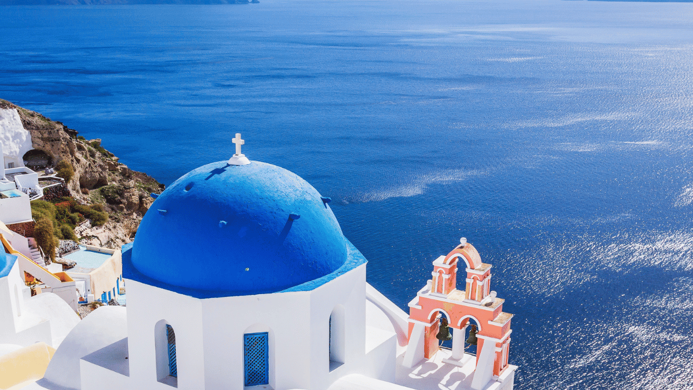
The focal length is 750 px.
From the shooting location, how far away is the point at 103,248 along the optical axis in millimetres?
41510

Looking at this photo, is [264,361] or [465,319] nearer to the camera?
[264,361]

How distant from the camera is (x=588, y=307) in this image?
36.5m

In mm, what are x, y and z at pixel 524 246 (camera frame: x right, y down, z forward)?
(10216, 2972, 43620)

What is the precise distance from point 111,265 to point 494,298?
22906mm

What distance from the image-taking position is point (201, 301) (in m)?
11.3

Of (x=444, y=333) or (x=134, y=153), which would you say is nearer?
(x=444, y=333)

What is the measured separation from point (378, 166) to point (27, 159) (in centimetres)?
2701

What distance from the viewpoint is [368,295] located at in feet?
55.5

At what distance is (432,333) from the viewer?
1544 centimetres

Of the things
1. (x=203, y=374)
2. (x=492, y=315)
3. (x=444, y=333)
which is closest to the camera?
(x=203, y=374)

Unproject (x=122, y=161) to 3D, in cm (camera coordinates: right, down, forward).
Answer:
(-1988, -291, 6639)

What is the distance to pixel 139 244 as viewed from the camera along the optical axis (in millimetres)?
12215

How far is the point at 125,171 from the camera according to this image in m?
59.4

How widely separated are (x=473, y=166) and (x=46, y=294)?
1658 inches

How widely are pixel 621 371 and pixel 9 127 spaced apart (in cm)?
4594

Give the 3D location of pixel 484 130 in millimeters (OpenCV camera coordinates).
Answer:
(12804, -5947, 70994)

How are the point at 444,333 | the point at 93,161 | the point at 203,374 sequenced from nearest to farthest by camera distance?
1. the point at 203,374
2. the point at 444,333
3. the point at 93,161

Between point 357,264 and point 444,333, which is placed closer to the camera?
point 357,264

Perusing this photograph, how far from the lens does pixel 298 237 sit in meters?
11.9

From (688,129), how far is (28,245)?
59.8 metres

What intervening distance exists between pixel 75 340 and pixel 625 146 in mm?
58128

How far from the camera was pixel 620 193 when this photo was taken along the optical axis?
52.6 m
